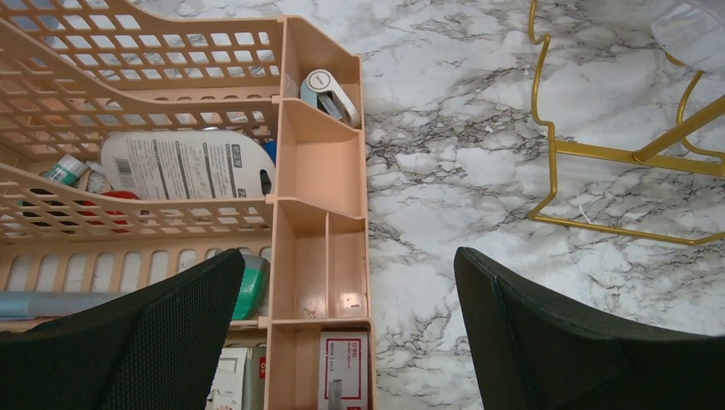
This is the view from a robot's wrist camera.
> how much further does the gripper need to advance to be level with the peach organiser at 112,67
24.2 centimeters
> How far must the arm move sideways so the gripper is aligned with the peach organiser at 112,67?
22.8 centimeters to the left
